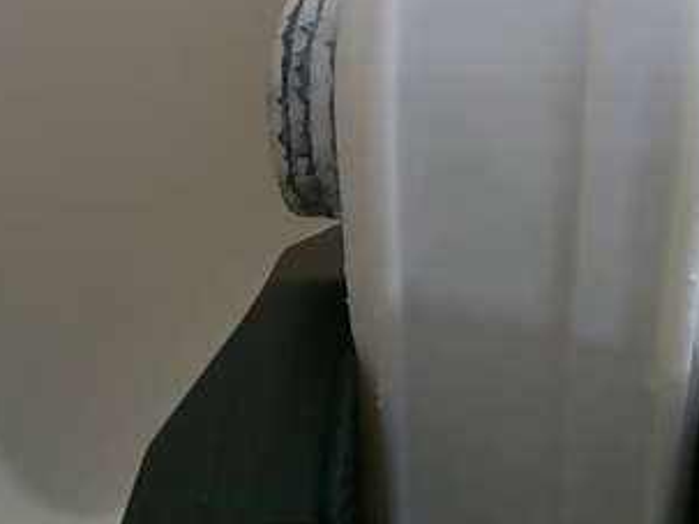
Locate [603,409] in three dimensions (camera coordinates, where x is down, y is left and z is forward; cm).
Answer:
(1.0, -1.7, 6.2)

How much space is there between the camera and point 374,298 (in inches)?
2.51

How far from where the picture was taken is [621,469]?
64 millimetres

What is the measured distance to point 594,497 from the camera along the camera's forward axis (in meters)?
0.065

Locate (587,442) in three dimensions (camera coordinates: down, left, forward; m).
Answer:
(0.013, -0.017, 0.064)

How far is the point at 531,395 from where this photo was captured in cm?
6.3

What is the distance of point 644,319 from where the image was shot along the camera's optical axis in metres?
0.060

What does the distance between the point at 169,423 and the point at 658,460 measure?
34 mm

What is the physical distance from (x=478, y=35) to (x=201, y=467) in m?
0.033

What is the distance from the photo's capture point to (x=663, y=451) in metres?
0.063

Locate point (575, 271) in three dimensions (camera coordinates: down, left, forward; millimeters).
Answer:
(1, -15, 59)

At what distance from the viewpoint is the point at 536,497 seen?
0.066m

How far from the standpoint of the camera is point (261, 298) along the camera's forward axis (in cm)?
7.6

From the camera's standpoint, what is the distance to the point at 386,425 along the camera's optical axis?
0.218 ft

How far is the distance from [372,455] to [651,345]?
0.022m

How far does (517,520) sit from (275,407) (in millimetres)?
20
